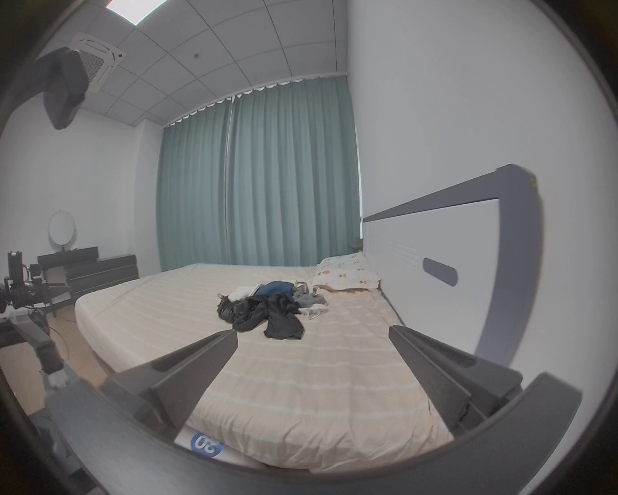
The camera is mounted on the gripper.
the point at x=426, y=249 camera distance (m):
0.4
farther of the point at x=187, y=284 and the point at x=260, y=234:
point at x=260, y=234
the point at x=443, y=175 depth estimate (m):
0.3
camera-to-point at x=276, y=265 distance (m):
2.1
